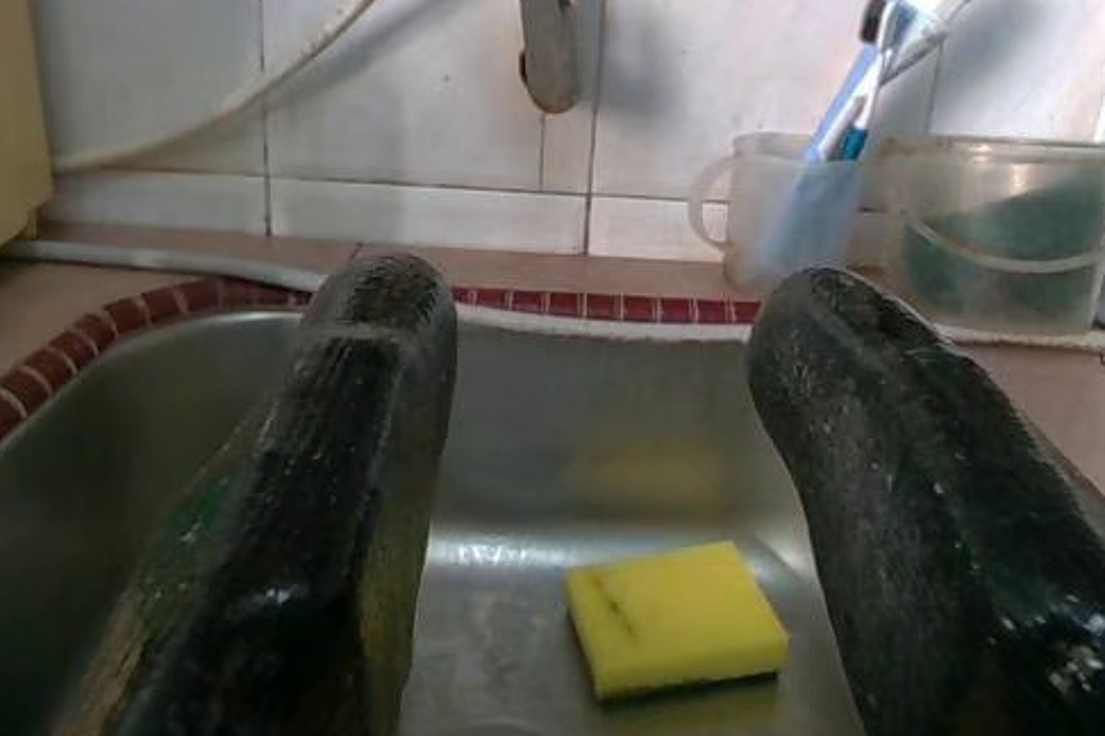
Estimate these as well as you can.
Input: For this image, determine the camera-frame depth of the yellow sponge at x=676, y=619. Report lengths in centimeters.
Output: 44.3 centimeters from the camera.
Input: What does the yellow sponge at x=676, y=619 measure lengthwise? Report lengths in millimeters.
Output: That's around 97 millimeters.
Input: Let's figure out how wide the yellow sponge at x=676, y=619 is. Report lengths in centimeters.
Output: Just about 6.8 centimeters.
